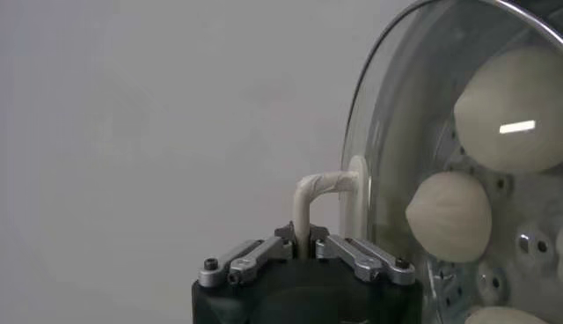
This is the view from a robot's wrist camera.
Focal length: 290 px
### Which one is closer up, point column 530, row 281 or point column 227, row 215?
Point column 530, row 281

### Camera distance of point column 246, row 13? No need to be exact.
About 21 inches

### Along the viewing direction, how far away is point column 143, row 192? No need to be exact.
About 19 inches

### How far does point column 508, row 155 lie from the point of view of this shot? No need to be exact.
About 7 inches

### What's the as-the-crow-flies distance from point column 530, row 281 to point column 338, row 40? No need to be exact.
About 19 inches

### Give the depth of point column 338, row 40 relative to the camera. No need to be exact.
About 21 inches

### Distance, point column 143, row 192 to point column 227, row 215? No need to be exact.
About 6 inches

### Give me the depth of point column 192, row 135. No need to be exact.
About 20 inches

